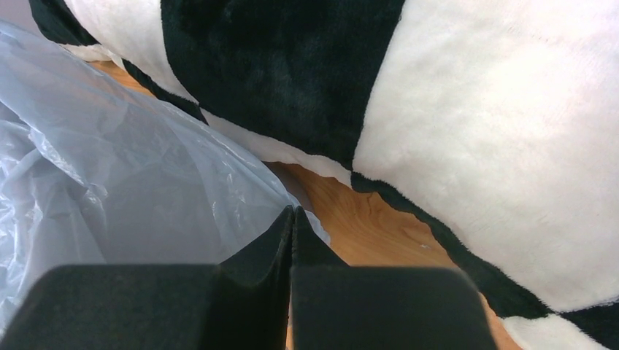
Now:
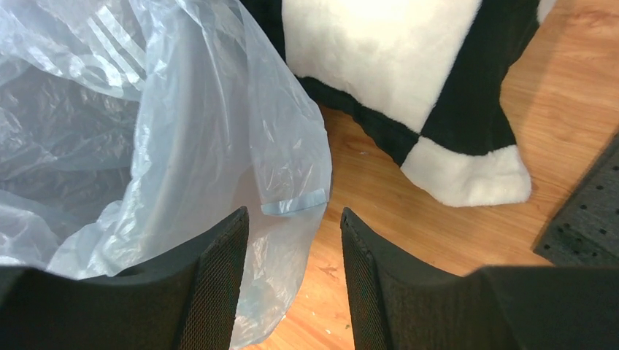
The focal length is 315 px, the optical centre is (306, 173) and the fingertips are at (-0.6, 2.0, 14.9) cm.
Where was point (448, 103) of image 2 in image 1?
out of view
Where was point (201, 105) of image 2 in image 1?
out of view
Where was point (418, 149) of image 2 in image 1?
[548, 324]
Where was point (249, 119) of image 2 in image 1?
out of view
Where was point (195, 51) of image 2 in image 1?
out of view
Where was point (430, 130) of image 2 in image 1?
[580, 319]
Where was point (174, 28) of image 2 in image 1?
out of view
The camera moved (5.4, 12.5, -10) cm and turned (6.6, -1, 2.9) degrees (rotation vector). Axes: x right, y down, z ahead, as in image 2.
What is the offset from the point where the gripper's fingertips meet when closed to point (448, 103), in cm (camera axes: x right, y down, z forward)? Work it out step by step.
Match in image 1: out of view, so can't triangulate
Estimated depth: about 23.8 cm
Right of the camera = (x - centre x) * depth / focal length = (448 - 306) * 23.8 / 315 = 10.7 cm
Down from the camera = (y - centre y) * depth / focal length = (103 - 173) * 23.8 / 315 = -5.3 cm
From the fingertips = (right, down, depth) - fingertips = (10.7, -5.3, 23.8) - (-0.6, 2.0, 14.9) = (11.3, -7.3, 8.9) cm
Between the fingers? no
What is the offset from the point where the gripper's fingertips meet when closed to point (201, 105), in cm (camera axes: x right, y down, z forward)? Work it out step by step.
Match in image 1: out of view, so can't triangulate
Estimated depth: about 15.1 cm
Right of the camera = (x - centre x) * depth / focal length = (201 - 306) * 15.1 / 315 = -5.0 cm
Down from the camera = (y - centre y) * depth / focal length = (105 - 173) * 15.1 / 315 = -3.3 cm
From the fingertips = (right, down, depth) - fingertips = (-5.0, -3.3, 15.1) - (-0.6, 2.0, 14.9) = (-4.4, -5.3, 0.2) cm
Between the fingers? no
